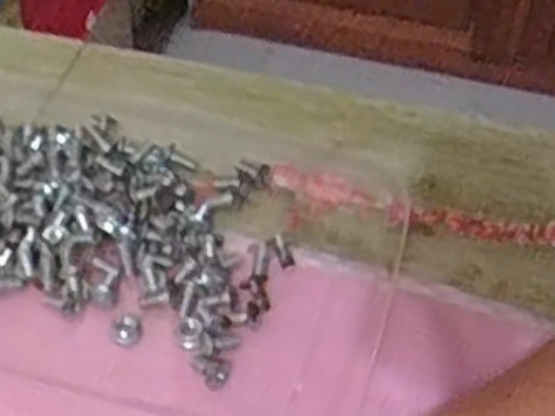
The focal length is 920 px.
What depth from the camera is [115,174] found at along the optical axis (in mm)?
375

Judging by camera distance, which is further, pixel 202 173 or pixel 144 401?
pixel 202 173

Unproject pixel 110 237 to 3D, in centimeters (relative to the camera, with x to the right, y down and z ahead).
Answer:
(-6.5, 1.2, 35.4)

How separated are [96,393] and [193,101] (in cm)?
15.3

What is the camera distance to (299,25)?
1842mm

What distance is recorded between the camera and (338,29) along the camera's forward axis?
1823mm

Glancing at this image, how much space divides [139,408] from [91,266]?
0.207ft

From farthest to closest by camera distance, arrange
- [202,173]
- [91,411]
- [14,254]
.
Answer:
[202,173], [14,254], [91,411]

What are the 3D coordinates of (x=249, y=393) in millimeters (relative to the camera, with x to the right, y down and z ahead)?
(-10, 65, 318)

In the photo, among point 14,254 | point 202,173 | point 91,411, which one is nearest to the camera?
point 91,411

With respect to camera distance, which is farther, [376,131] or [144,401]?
[376,131]

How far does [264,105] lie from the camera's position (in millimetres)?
416

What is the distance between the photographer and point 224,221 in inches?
14.45

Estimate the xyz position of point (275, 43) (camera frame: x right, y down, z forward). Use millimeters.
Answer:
(-4, -341, 1922)

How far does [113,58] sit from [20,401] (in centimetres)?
18.3

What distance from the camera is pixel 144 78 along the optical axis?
16.99 inches

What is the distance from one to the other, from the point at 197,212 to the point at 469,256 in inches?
4.33

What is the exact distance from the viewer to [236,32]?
6.258ft

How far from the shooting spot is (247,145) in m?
0.397

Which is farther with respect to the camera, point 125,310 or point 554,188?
point 554,188

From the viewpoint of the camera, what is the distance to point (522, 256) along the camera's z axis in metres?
0.371

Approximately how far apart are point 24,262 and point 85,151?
6.0 cm
